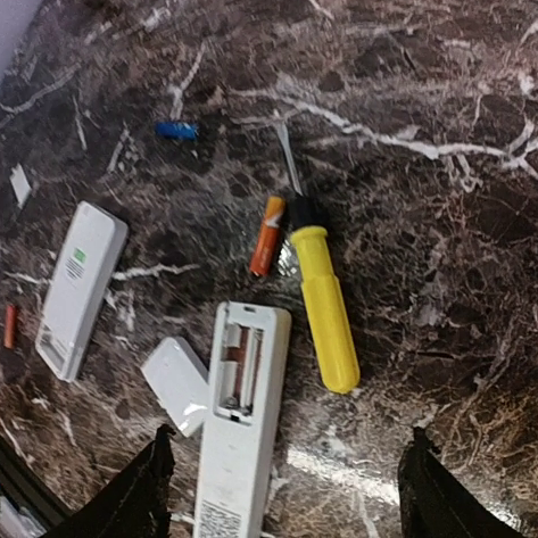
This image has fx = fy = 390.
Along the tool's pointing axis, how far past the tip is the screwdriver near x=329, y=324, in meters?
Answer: 0.09 meters in the pointing direction.
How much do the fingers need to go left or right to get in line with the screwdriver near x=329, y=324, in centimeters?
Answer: Around 2 centimeters to the right.
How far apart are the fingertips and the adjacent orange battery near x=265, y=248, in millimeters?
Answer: Estimated at 131 millimeters.
